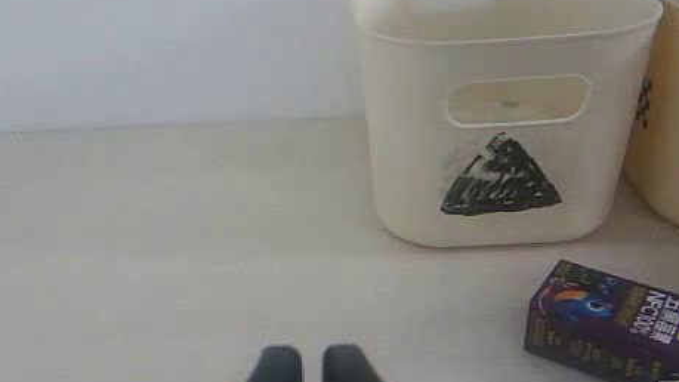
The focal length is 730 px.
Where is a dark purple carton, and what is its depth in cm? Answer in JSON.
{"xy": [635, 335], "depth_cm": 35.5}
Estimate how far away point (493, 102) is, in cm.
55.4
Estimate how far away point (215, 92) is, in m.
0.69
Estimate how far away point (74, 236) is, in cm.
54.3
